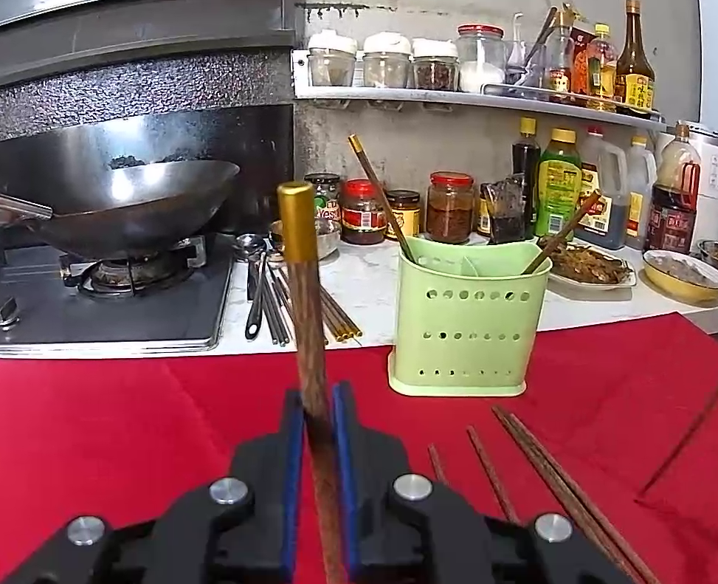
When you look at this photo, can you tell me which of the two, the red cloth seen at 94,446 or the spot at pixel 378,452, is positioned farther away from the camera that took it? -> The red cloth seen at 94,446
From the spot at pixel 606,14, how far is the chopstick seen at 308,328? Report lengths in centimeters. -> 113.6 centimeters
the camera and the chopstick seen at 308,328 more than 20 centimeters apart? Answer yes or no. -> No
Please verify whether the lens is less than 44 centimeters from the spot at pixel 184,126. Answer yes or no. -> No
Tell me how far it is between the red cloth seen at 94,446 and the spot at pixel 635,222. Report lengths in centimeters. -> 107.0 centimeters
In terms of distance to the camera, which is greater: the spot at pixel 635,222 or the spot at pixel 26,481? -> The spot at pixel 635,222
